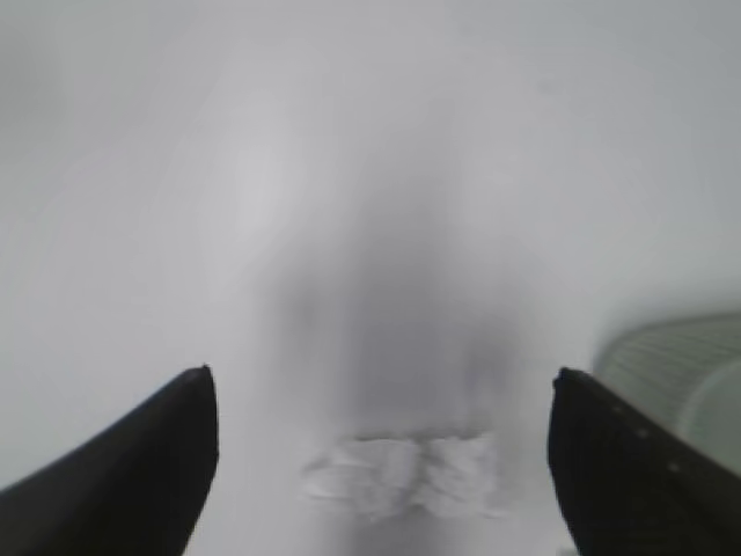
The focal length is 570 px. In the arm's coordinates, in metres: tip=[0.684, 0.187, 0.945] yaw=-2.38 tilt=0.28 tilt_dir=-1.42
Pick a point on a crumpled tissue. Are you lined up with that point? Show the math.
Crumpled tissue: at (400, 473)
Going straight down, the gripper lands at: (324, 284)
Error right in the picture ≈ 0.036 m
Error up in the picture ≈ -0.093 m
Picture right, in the arm's axes = (cos(yaw), sin(yaw)) = (cos(-2.38), sin(-2.38)) = (-0.724, -0.690)
Picture up, in the arm's axes = (-sin(yaw), cos(yaw)) = (0.690, -0.724)
Move = error right × picture right + error up × picture up = 0.036 × (-0.724, -0.690) + (-0.093) × (0.690, -0.724) = (-0.090, 0.042) m
Goal = tip + move = (0.684, 0.187) + (-0.090, 0.042) = (0.594, 0.229) m
Length of the move = √((-0.090)² + 0.042²) = 0.099 m
Lined up (within 0.02 m)? 0.099 ≥ 0.02, so no
